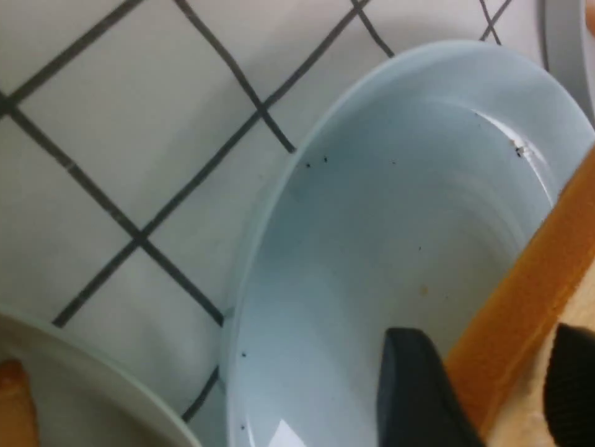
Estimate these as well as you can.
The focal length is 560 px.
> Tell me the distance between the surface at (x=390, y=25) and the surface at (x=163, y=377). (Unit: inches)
5.1 inches
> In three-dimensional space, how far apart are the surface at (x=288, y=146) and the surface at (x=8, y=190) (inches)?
2.9 inches
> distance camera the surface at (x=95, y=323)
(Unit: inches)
5.1 inches
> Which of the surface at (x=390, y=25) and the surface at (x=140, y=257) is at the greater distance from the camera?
the surface at (x=390, y=25)
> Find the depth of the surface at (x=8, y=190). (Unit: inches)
4.7 inches
